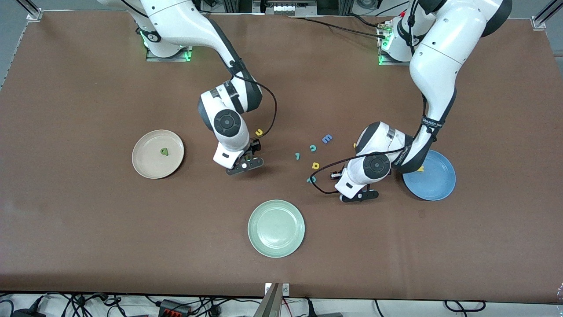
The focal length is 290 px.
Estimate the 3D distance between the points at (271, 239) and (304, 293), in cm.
20.6
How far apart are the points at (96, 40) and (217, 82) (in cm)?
60.3
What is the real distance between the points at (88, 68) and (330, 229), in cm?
122.6
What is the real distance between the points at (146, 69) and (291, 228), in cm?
92.5
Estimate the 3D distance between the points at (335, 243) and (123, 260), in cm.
74.3
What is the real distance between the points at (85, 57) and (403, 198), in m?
1.46
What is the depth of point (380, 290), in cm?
96.8
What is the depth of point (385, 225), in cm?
103.4
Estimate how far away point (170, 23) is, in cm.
65.8
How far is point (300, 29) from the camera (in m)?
1.31
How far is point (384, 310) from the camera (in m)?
0.95
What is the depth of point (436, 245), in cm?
101.1
